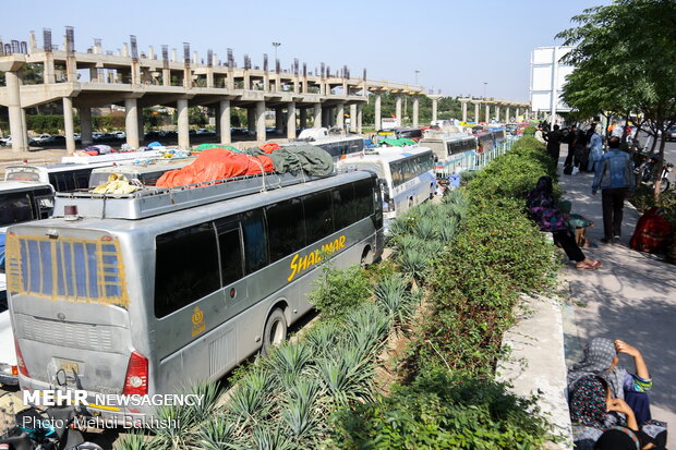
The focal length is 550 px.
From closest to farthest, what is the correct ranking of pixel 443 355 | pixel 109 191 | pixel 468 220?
pixel 443 355
pixel 109 191
pixel 468 220

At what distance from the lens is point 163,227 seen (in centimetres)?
561

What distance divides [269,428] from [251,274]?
2.86 metres

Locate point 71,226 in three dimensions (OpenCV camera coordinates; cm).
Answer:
(-259, 1, 534)

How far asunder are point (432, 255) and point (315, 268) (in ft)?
7.76

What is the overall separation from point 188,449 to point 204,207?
2.94 meters

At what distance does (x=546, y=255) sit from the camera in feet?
24.2

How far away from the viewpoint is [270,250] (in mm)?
7695

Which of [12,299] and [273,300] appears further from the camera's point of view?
[273,300]

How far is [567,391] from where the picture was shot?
437 centimetres

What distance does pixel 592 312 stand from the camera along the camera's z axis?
7.86m

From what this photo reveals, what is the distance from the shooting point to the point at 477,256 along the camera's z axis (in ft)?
23.0

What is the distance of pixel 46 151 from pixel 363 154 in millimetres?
34147

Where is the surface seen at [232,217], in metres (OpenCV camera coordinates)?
(-1.31, -0.09, 6.84)

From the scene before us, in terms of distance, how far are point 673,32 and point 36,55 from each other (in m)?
44.6

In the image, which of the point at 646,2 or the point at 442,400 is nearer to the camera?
the point at 442,400

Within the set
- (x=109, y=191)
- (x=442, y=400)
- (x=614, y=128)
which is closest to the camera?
(x=442, y=400)

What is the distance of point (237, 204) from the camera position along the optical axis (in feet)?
23.3

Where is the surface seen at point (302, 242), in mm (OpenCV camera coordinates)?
(-562, 277, 8719)

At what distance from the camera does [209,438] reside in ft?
14.3

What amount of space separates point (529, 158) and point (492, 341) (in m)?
14.7

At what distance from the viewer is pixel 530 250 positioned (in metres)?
7.30
